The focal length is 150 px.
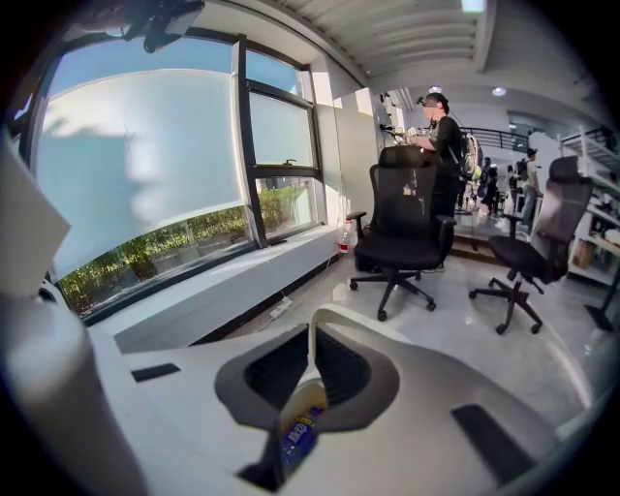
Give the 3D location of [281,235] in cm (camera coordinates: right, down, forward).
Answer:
(-30.8, -14.2, 140.8)

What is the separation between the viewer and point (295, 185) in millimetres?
1555

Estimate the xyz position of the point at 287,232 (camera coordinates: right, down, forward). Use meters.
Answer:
(-0.261, -0.177, 1.464)

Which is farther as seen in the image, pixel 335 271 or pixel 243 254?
pixel 335 271

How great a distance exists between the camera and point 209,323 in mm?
737

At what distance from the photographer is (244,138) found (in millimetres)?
896

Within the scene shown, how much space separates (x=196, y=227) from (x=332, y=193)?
4.567 ft

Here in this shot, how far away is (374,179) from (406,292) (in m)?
0.95

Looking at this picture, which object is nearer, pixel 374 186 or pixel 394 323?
pixel 394 323

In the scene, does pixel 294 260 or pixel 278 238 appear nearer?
pixel 294 260

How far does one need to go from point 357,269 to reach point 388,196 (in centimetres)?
76.0

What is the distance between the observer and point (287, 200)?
1520 mm

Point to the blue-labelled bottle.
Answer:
(299, 430)

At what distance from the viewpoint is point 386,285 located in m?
1.16

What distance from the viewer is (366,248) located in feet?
2.83

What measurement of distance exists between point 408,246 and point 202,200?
1.43 meters

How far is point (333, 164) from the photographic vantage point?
147.4 cm

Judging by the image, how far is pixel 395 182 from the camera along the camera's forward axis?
98.5 cm
